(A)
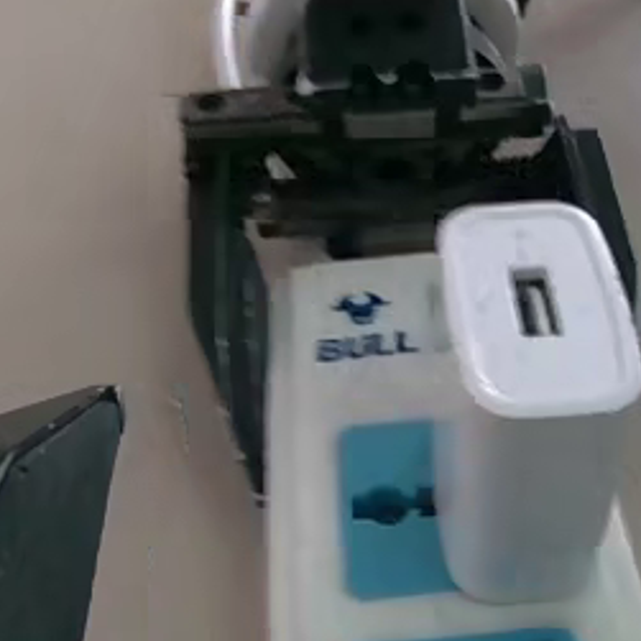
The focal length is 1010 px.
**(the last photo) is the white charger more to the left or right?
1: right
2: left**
1

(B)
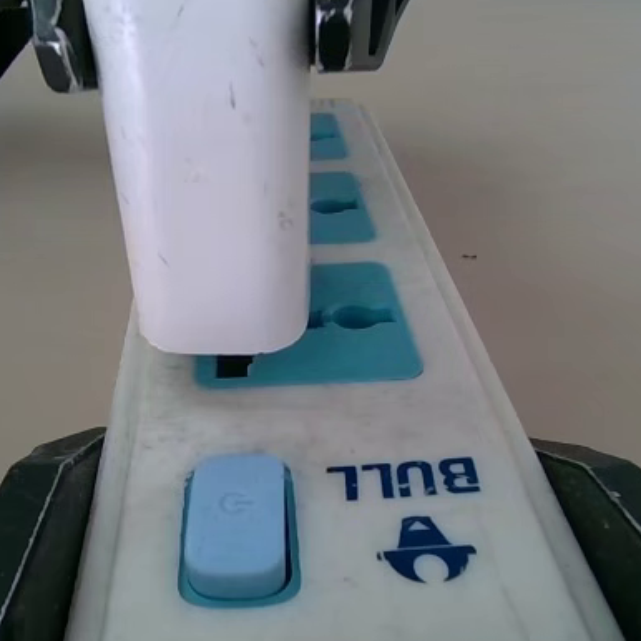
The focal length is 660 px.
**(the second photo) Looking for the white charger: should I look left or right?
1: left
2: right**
1

